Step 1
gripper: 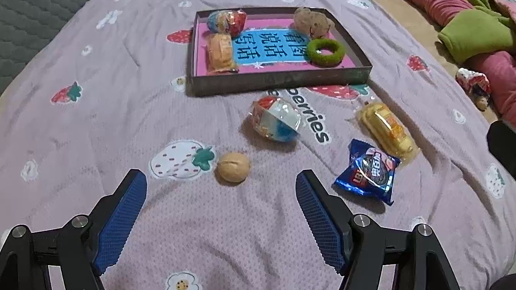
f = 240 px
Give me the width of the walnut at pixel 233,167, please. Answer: ~1.4 in
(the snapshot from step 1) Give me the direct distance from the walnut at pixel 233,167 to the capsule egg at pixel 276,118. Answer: ~2.8 in
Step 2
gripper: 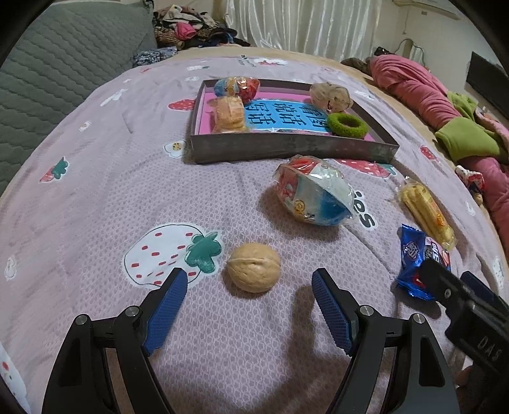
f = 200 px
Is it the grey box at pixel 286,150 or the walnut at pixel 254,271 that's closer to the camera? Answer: the walnut
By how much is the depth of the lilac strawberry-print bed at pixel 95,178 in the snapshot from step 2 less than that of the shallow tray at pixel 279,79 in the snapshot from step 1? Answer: 7.0 in
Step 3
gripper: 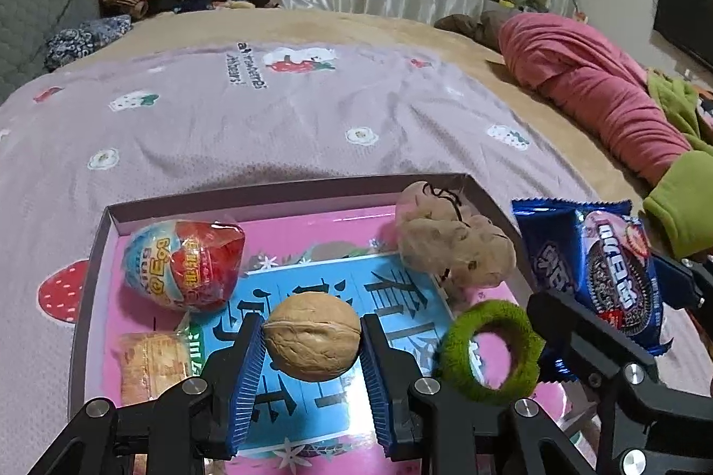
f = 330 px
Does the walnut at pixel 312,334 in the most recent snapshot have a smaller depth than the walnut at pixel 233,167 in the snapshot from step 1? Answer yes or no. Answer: yes
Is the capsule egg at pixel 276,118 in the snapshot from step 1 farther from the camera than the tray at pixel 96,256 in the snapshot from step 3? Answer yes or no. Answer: yes
